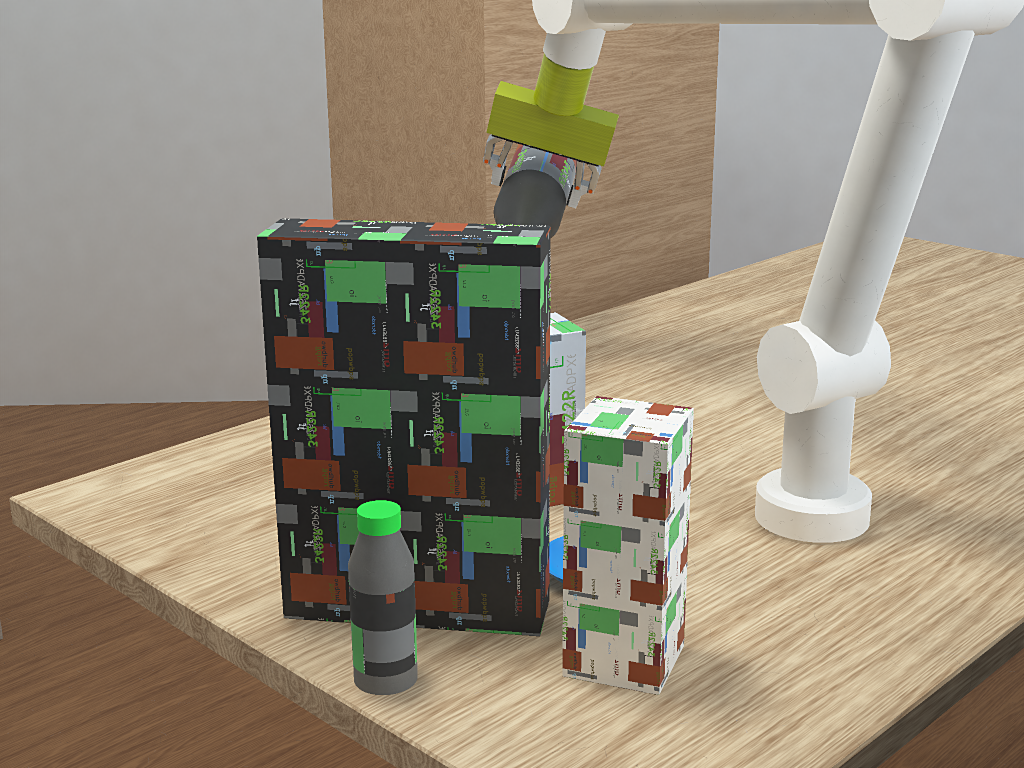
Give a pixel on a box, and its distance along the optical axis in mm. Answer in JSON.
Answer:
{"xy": [412, 411], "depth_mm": 1002}

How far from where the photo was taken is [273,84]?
147.11 inches

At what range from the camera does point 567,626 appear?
0.98 metres

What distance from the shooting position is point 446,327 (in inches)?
38.46

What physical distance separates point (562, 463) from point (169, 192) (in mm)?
2815

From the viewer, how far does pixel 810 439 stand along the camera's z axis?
1183mm

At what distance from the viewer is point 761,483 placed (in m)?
1.23

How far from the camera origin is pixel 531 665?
1.01 meters

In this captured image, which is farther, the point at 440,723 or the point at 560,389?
the point at 560,389

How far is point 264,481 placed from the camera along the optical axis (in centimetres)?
133.1

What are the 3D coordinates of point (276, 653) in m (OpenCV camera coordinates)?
(-0.176, 0.202, 1.029)

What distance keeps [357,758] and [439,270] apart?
62.57 inches

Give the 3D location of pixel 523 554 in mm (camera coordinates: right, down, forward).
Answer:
(9, 127, 1028)

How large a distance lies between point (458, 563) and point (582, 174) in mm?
613

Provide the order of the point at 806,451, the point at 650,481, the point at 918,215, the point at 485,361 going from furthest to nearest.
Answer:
the point at 918,215 → the point at 806,451 → the point at 485,361 → the point at 650,481

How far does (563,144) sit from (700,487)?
0.42 metres

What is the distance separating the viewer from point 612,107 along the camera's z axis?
7.653 feet
